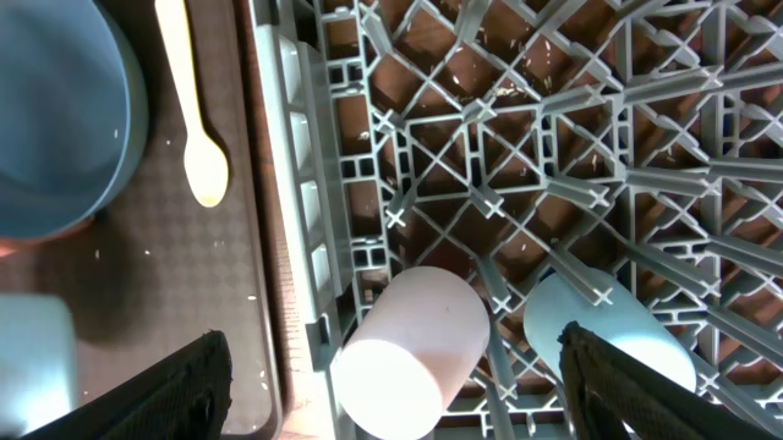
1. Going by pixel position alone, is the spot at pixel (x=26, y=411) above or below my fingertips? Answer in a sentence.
In the shot, the spot at pixel (x=26, y=411) is below the fingertips.
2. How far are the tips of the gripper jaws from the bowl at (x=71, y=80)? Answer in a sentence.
I estimate 0.360 meters.
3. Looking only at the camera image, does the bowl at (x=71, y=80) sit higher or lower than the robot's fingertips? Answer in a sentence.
The bowl at (x=71, y=80) is higher in the camera image.
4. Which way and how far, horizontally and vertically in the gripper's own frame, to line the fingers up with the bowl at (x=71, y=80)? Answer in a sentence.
Aligning the claw with the bowl at (x=71, y=80) in the gripper's own frame takes 0.251 meters to the left and 0.042 meters up.
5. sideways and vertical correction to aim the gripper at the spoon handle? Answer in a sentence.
Move 0.158 meters to the left and 0.082 meters up to align with the spoon handle.
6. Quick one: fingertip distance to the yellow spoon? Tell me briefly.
0.267 meters away.
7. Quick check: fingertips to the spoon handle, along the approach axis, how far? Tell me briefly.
Looks like 0.251 meters.
